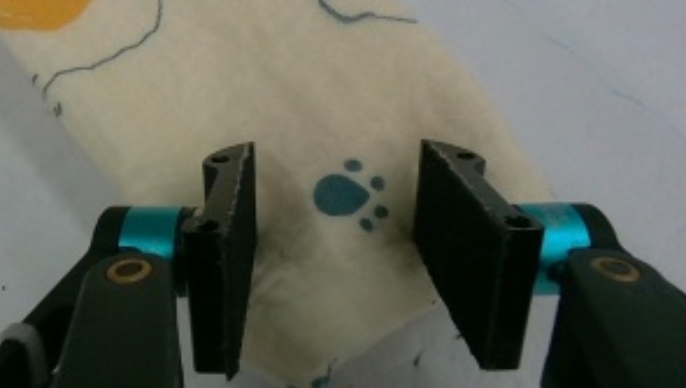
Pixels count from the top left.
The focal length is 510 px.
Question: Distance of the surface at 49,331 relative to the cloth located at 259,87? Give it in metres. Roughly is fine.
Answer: 0.06

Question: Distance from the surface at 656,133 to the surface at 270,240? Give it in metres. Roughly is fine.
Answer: 0.09

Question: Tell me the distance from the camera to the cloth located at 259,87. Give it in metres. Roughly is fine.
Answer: 0.10

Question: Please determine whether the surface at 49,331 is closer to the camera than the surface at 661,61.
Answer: yes

